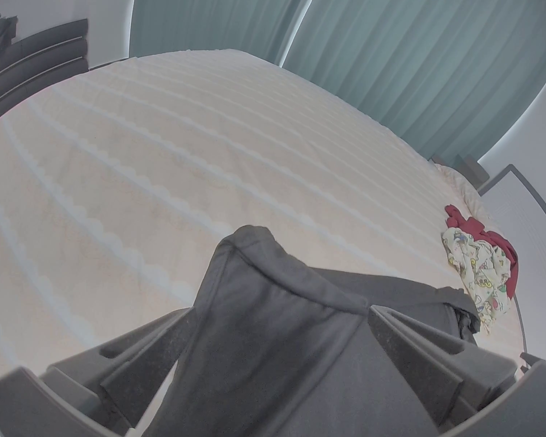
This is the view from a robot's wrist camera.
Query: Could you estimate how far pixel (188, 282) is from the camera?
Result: approx. 159 mm
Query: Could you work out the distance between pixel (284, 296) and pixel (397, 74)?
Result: approx. 1532 mm
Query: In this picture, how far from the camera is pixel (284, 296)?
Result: approx. 176 mm
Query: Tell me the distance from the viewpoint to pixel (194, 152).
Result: approx. 259 mm
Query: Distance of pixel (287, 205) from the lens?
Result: approx. 260 mm
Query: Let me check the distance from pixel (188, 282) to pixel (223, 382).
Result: approx. 90 mm
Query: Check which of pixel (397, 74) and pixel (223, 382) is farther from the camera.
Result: pixel (397, 74)
